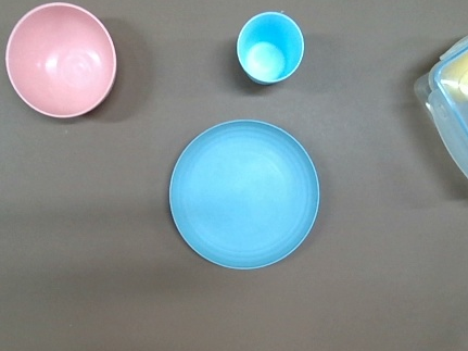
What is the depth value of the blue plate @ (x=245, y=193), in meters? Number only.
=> 0.582
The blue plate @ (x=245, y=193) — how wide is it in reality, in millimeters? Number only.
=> 204
